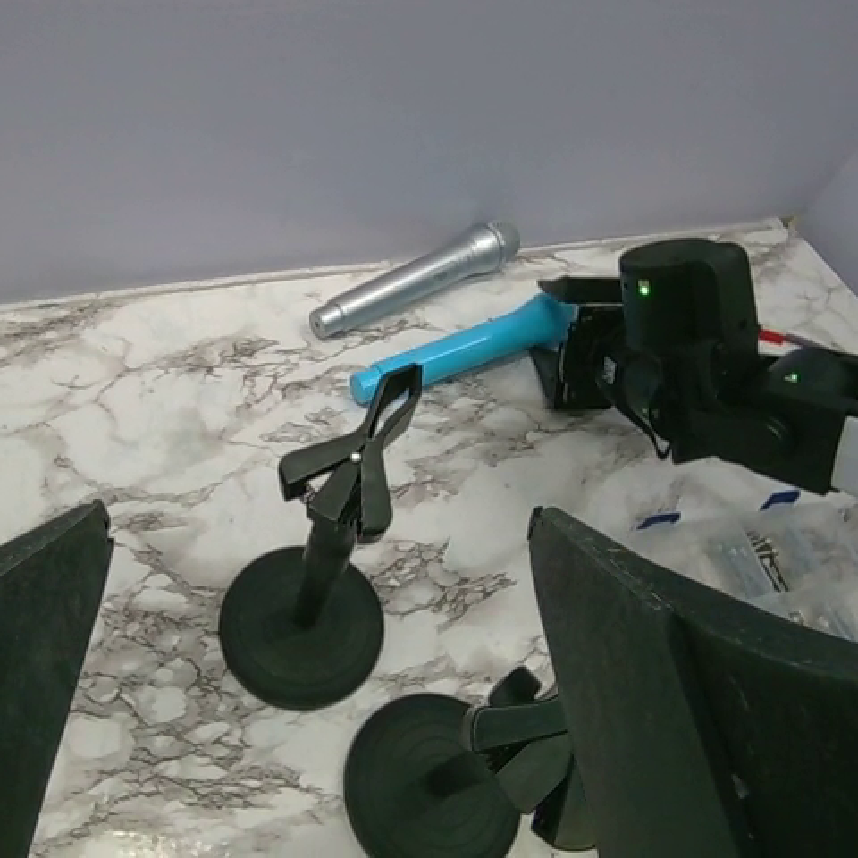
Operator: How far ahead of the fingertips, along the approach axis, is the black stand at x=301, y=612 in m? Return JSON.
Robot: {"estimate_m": 0.117}
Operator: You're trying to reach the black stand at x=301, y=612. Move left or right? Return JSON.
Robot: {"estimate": "left"}
